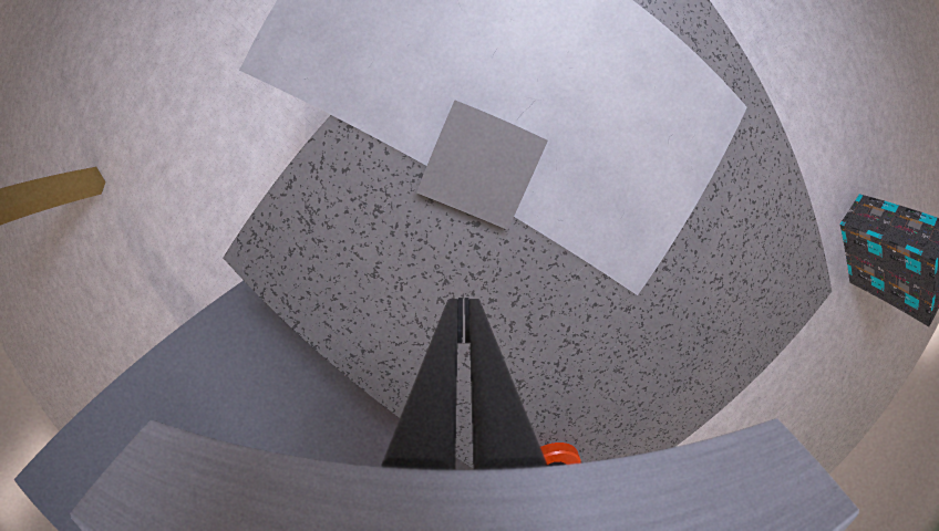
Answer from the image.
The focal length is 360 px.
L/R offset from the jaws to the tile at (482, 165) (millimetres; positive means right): 20
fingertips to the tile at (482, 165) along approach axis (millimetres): 232
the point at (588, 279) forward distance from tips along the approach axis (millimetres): 245
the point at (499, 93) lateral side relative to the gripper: right
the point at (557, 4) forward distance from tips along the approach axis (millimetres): 237
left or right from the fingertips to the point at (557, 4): right
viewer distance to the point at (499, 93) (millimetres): 351
